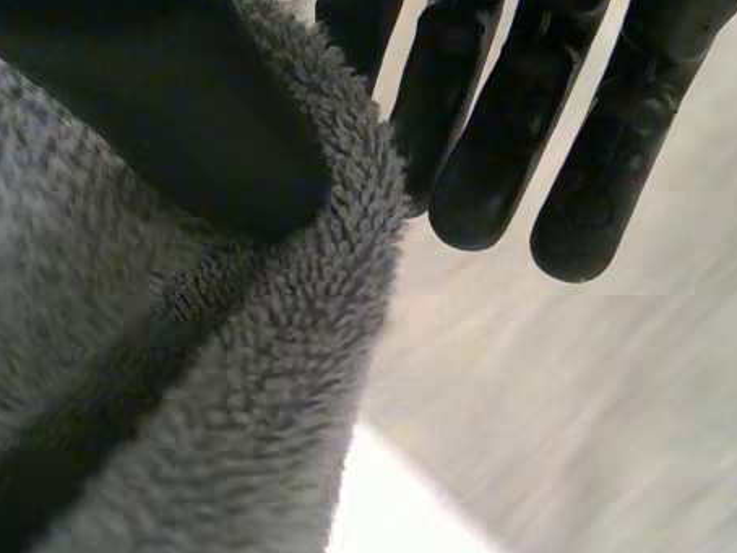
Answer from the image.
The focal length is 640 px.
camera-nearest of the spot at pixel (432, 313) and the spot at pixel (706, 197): spot at pixel (706, 197)
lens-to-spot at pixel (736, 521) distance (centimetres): 45.5
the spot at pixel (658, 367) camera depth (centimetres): 50.1
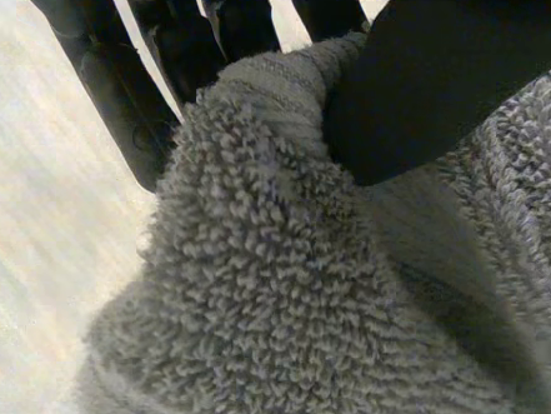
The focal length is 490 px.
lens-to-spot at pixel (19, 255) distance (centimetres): 47.8
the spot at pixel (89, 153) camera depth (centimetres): 49.8
